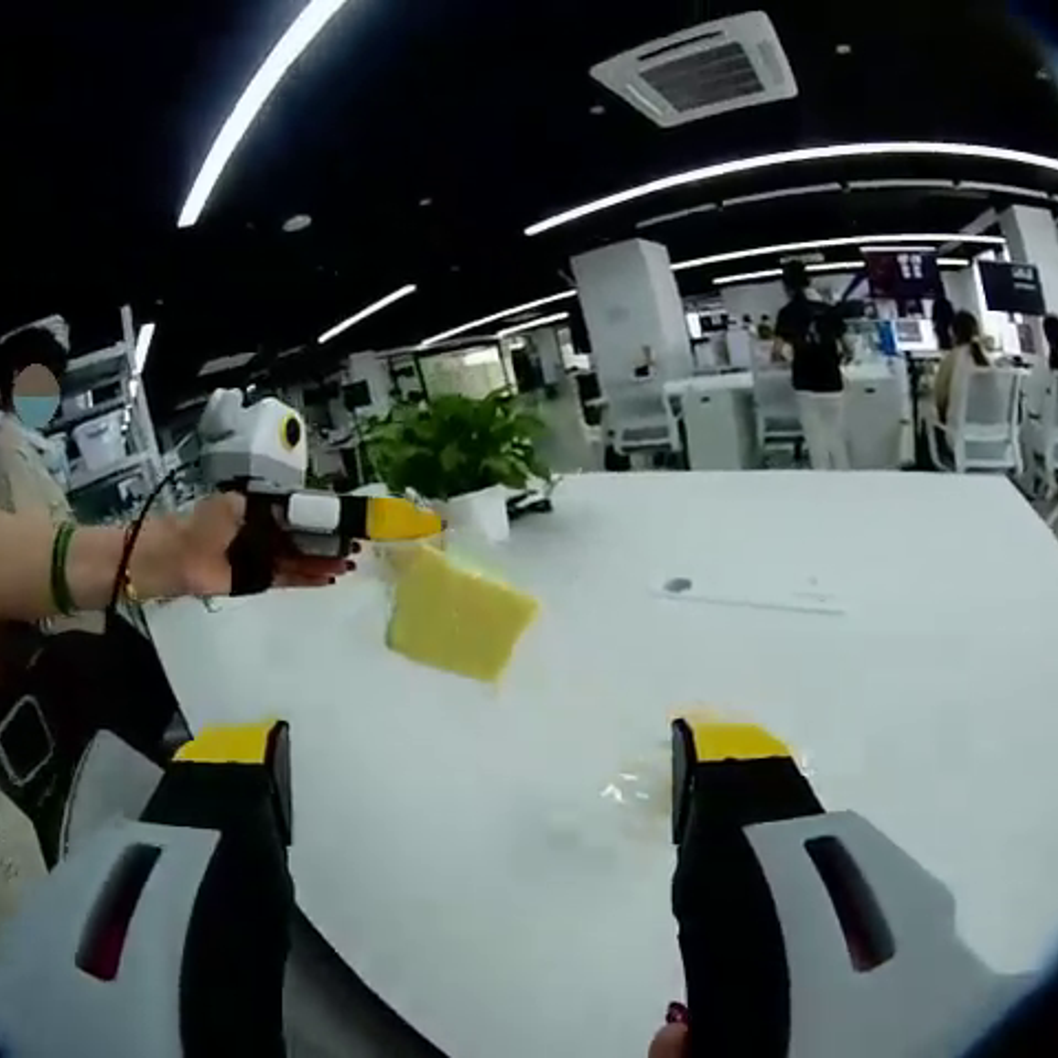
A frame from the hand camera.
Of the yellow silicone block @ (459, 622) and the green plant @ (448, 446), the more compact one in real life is the yellow silicone block.
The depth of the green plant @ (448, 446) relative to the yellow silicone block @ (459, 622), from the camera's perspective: farther.
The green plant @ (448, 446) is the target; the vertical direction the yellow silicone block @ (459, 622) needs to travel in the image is up.
